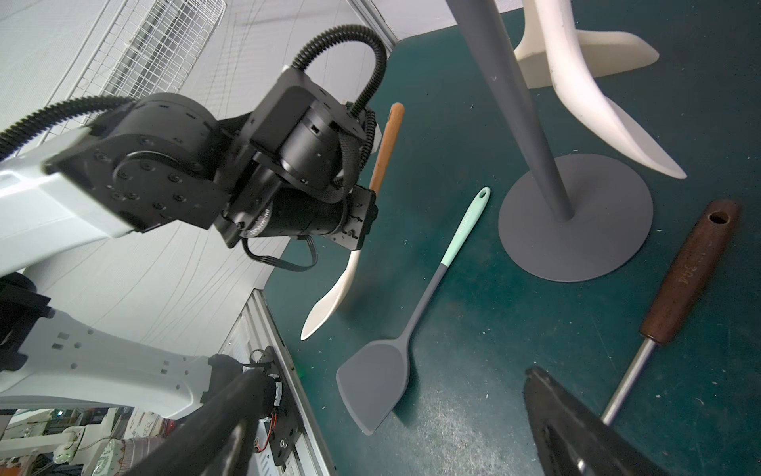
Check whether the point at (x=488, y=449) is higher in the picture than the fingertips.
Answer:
no
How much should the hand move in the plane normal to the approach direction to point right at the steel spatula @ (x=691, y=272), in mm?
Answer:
right 231 and down 30
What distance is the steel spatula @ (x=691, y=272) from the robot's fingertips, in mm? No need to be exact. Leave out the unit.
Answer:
258
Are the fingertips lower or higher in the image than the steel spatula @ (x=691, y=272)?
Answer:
lower
